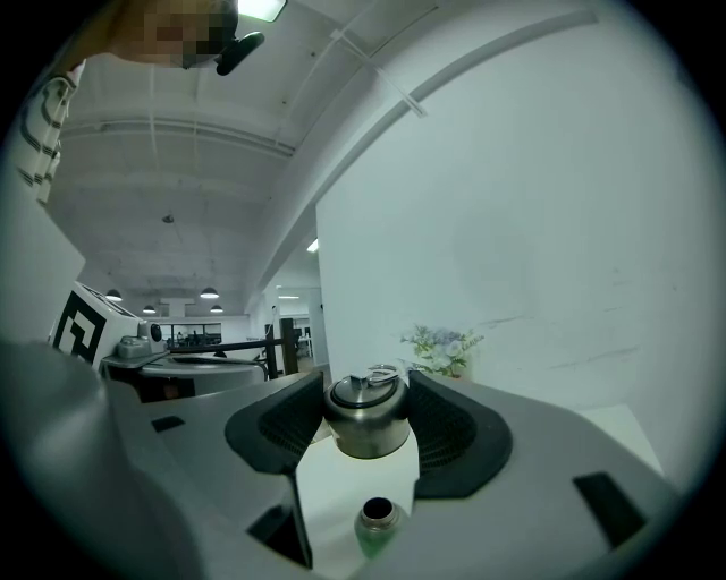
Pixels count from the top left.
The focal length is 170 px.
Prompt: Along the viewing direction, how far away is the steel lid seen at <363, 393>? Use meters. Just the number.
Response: 0.083

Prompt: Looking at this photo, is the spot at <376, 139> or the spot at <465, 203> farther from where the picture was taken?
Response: spot at <376, 139>

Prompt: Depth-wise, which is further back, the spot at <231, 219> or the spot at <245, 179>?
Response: spot at <231, 219>

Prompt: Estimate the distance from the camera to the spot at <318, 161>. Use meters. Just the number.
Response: 1.260

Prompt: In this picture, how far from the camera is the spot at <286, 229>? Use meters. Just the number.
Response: 1.772

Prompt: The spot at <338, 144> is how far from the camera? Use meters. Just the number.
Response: 1.022

